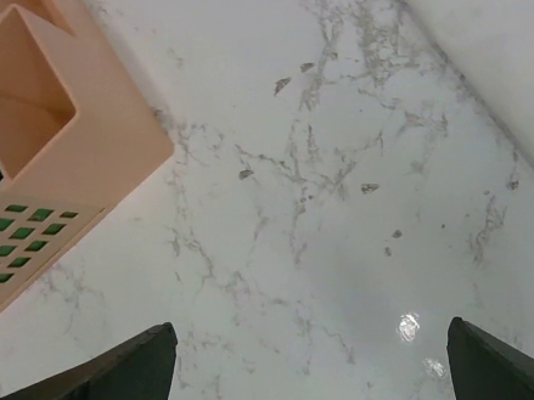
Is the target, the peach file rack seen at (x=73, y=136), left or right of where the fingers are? Left
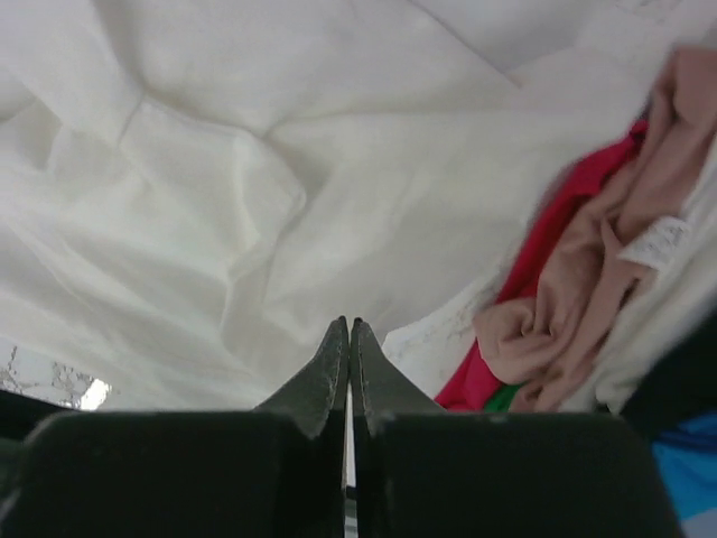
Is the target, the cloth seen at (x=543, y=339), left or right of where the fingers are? Right
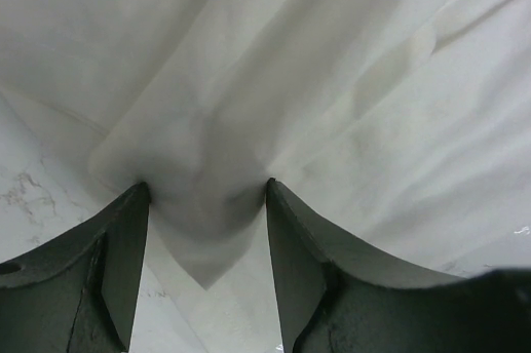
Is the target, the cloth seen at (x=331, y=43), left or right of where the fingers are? Right
